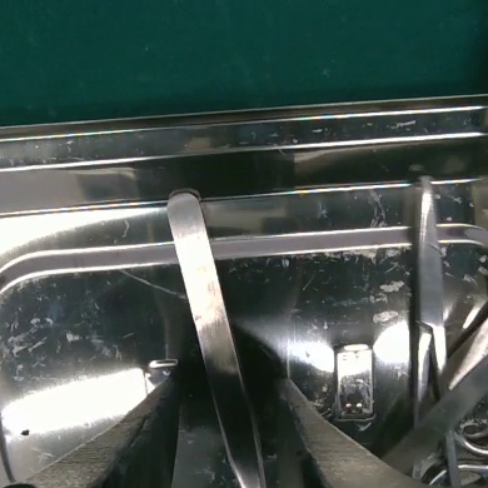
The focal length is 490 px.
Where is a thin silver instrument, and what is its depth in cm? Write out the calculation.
Pixel: (187, 219)
Endpoints: (212, 399), (245, 390)
Apparent span = sqrt((245 - 212)^2 + (399 - 390)^2) = 34 px
Physical span: about 1.0 cm
Depth = focal length * physical span / apparent span = 490 * 1.0 / 34 = 14.4 cm
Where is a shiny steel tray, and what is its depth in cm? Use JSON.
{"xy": [16, 305], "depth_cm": 14.5}
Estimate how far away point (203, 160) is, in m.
0.135
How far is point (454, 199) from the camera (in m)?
0.142
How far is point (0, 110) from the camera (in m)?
0.132
